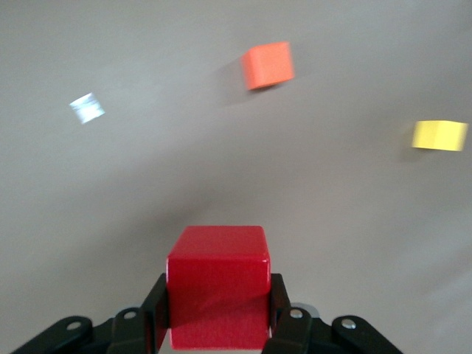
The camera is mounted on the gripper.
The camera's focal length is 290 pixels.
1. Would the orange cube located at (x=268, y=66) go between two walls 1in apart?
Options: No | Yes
No
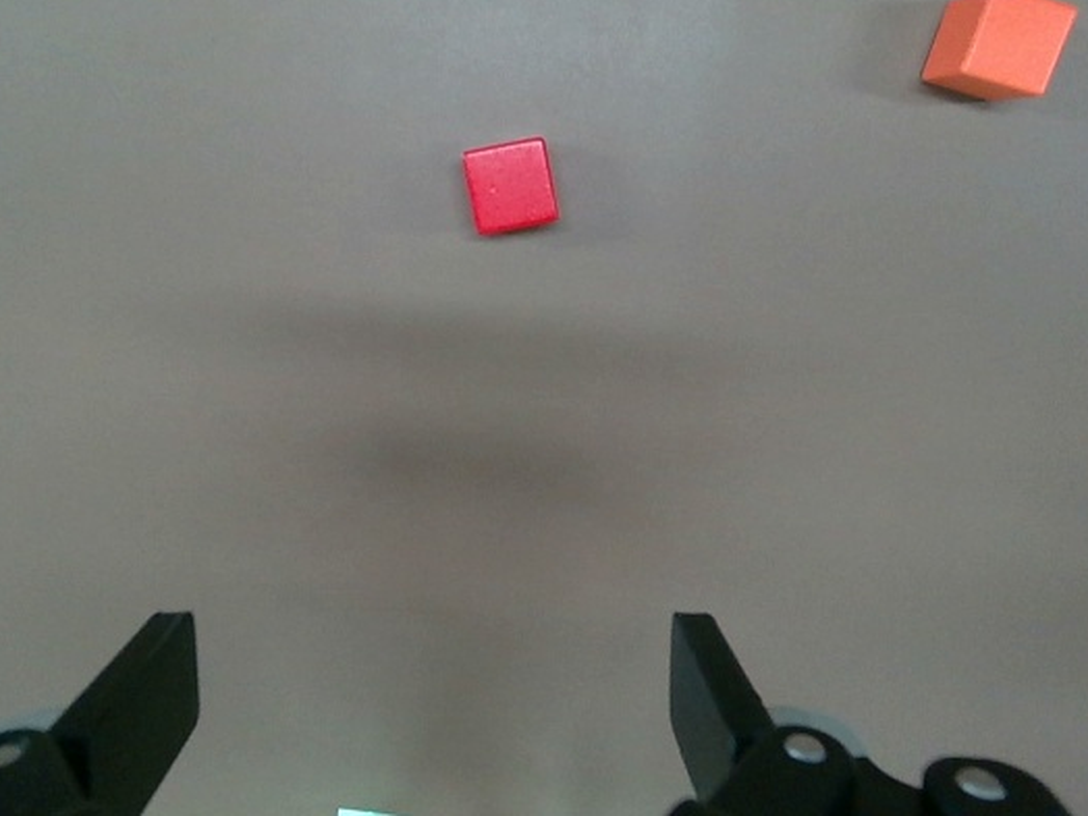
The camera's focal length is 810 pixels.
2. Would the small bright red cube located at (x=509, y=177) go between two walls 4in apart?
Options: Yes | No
Yes
